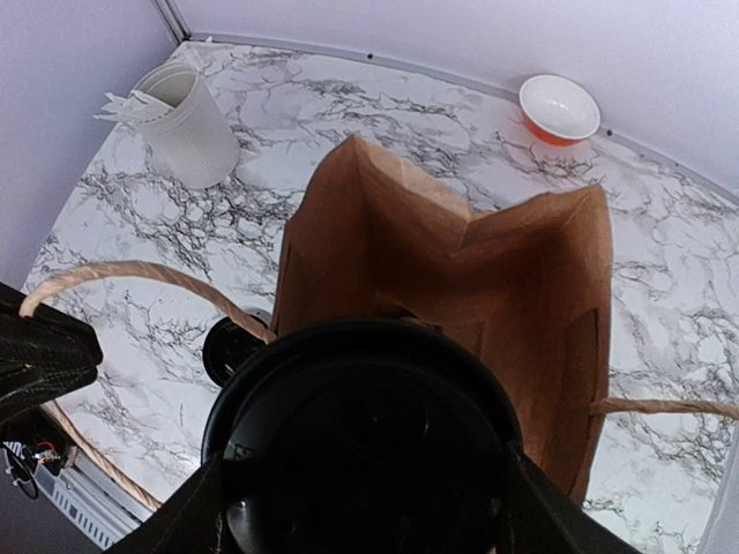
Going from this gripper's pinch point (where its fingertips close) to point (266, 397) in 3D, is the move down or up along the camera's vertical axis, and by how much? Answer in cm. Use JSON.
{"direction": "up", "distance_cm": 2.3}

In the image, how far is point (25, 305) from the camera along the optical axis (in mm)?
79

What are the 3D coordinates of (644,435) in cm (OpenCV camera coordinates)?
(33.9, 19.3, 36.3)

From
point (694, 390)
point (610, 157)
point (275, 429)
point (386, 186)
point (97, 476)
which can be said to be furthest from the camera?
point (610, 157)

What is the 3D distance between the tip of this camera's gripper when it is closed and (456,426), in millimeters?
28

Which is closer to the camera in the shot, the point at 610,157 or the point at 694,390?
the point at 694,390

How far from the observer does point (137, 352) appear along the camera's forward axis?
46.2cm

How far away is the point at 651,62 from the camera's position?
0.376 metres

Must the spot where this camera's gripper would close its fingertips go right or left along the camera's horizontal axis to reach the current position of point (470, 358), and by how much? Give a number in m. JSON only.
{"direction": "right", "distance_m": 0.026}

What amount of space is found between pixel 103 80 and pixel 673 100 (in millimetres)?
953

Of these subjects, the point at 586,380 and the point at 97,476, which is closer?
the point at 586,380

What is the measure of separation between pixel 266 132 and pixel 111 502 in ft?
1.873

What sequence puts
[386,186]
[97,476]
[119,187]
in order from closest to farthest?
1. [386,186]
2. [97,476]
3. [119,187]

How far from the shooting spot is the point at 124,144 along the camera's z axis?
59.3 cm

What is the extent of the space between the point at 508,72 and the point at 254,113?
0.395 metres

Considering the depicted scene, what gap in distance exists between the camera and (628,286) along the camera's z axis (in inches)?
16.73

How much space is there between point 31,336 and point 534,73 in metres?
0.627

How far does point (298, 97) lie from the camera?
22.57 inches

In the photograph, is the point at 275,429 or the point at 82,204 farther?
the point at 82,204

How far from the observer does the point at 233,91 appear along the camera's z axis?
1.958ft

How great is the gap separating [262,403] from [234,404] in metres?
0.012

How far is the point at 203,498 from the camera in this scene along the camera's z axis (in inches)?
2.85

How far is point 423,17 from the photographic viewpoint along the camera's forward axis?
1.638ft

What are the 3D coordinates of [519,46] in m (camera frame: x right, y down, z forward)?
(0.225, -0.321, 0.471)

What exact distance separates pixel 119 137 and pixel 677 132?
3.040 ft

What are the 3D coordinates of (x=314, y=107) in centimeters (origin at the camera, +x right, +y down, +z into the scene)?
(-6.8, -24.9, 56.2)

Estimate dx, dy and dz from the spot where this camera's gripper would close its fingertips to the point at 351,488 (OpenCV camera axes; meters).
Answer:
(-0.003, -0.002, -0.010)
